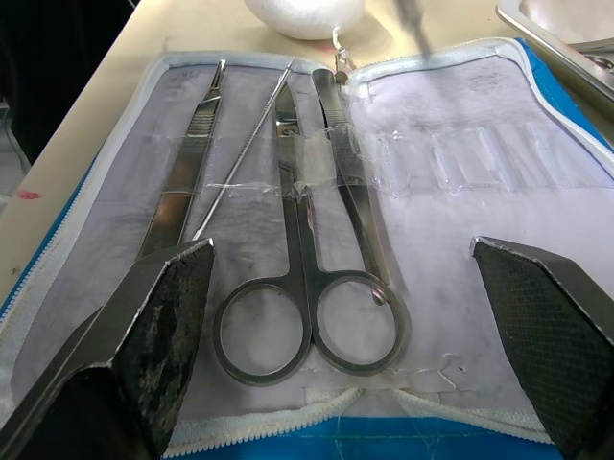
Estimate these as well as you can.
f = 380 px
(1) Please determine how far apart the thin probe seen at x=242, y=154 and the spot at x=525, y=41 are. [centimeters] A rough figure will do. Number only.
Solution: 16
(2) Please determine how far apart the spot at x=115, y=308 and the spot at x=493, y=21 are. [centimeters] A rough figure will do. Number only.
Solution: 23
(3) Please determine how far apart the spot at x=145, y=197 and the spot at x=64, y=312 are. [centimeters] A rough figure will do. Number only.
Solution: 4
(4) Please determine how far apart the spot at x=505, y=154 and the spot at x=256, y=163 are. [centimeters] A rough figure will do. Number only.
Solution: 8
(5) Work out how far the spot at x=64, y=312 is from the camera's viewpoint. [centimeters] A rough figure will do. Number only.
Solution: 9
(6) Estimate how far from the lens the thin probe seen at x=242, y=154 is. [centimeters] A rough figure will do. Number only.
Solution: 13
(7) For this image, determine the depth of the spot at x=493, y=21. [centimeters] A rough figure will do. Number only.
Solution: 20
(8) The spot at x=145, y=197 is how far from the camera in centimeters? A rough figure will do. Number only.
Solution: 12
